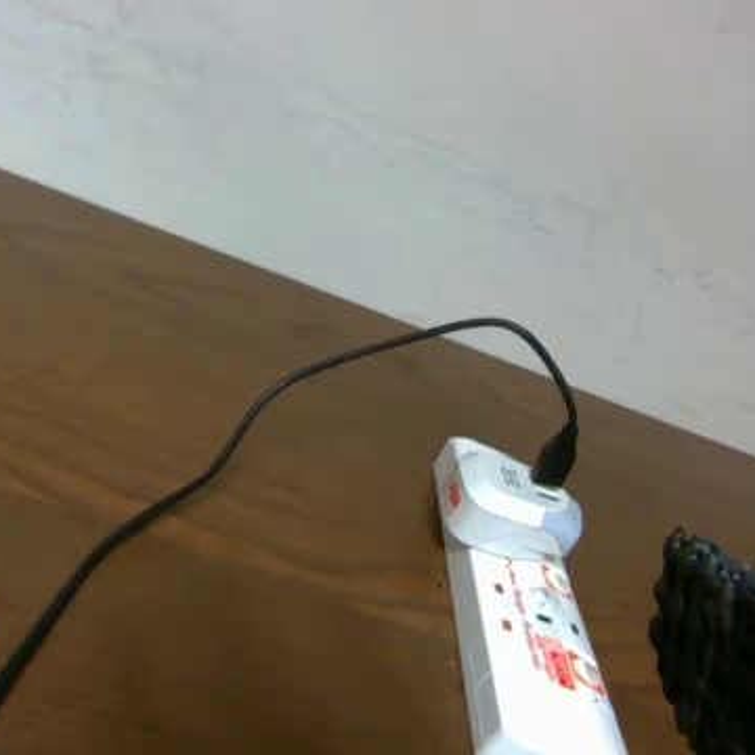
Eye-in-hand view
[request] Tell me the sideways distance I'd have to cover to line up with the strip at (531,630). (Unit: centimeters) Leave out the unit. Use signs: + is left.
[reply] -10.4
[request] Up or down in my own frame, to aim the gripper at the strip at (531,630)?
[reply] down
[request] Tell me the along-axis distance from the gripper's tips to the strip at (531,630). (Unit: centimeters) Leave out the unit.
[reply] 16.5
